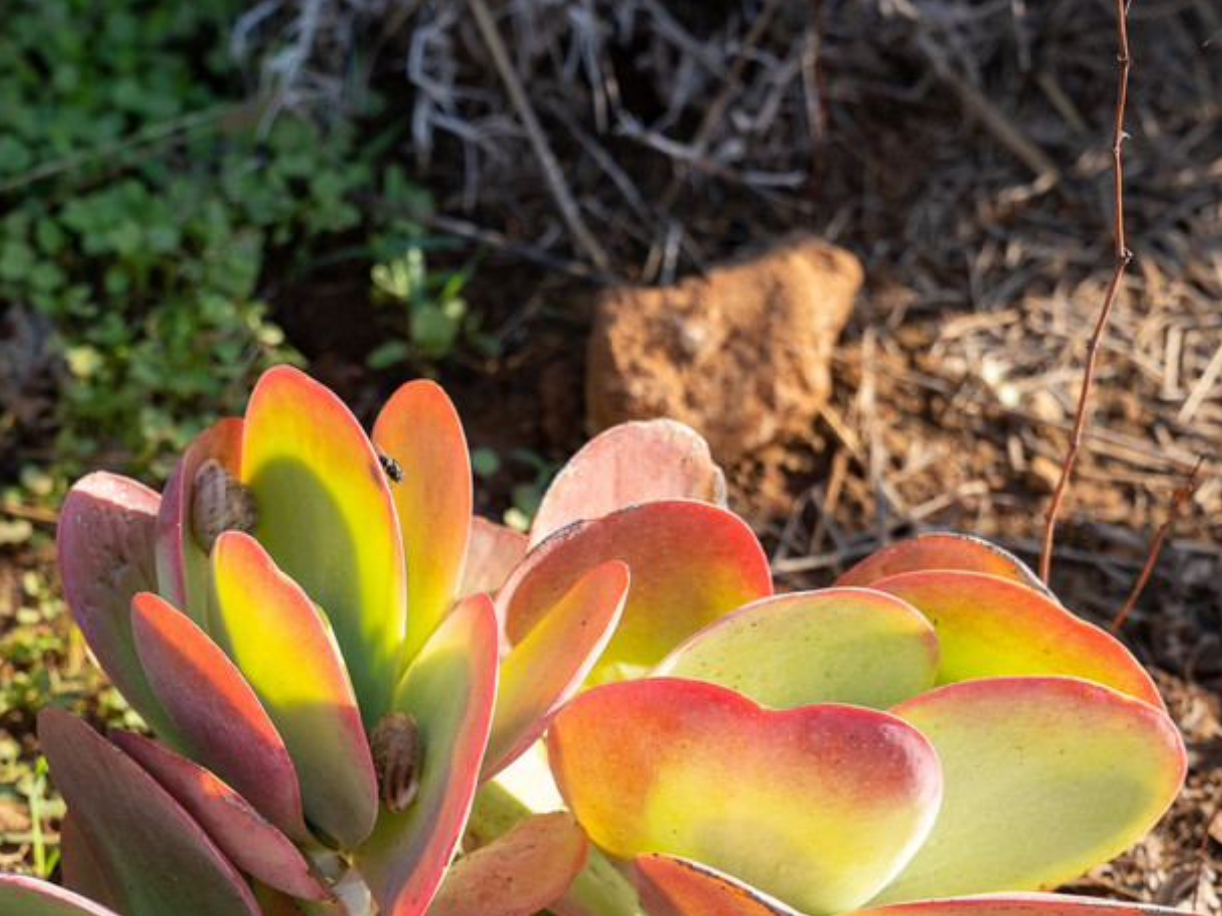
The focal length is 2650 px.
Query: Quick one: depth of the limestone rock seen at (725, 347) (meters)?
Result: 1.056 m.
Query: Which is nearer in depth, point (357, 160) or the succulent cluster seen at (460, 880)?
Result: The succulent cluster seen at (460, 880).
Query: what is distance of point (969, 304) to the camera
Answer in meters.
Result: 1.146 m.
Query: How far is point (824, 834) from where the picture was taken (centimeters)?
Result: 70.8 cm.
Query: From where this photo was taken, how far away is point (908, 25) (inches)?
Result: 47.5 in.
